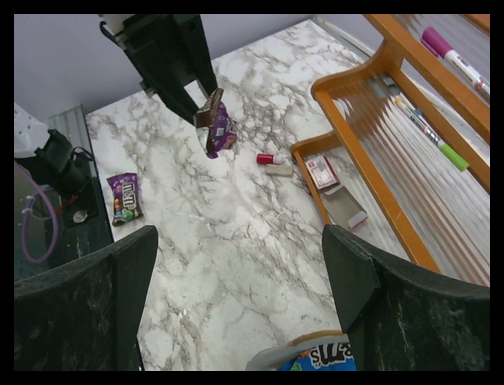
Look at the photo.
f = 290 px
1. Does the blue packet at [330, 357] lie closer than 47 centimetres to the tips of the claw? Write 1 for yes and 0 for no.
1
